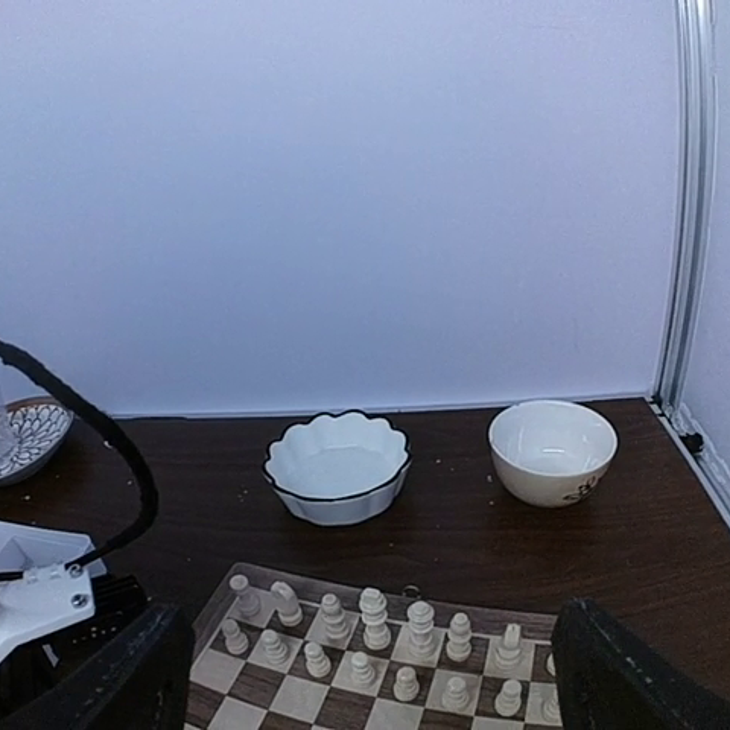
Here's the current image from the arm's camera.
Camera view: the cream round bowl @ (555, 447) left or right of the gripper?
Right.
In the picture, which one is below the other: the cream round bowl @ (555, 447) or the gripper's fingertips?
The gripper's fingertips.
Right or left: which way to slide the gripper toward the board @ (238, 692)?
Left.
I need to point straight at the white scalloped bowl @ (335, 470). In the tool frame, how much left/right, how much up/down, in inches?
Left: 1.3 inches; down: 8.7 inches.
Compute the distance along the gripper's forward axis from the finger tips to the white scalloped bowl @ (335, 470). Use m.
0.365 meters.
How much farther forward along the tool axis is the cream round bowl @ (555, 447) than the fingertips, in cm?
34.1 centimeters.
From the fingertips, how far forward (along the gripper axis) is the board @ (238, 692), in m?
0.107 meters.
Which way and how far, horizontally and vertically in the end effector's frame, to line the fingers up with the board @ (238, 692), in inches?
Left: 3.3 inches; down: 8.7 inches.
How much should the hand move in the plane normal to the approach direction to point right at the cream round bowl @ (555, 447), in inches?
Right: 7.2 inches; down: 7.1 inches.
